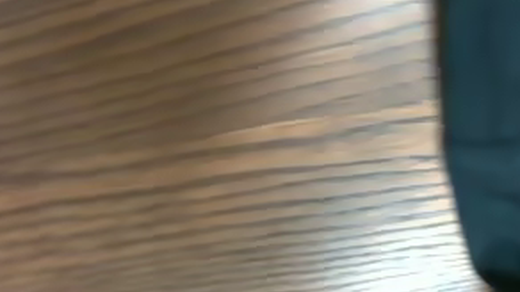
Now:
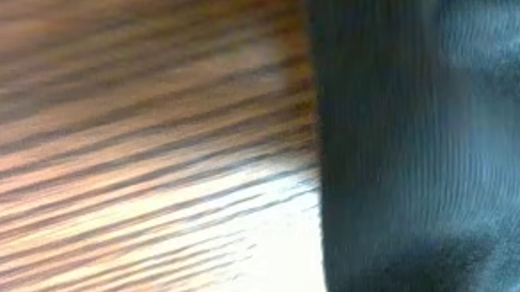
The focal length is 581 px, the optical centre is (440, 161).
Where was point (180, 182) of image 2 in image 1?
out of view
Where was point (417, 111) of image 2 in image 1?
out of view
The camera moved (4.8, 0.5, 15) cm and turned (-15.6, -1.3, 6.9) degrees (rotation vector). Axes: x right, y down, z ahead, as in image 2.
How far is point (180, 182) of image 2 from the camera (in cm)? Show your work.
Match in image 1: out of view, so can't triangulate
Depth ≈ 9.4 cm
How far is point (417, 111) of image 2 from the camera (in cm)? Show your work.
Match in image 1: out of view, so can't triangulate
Depth ≈ 9.5 cm
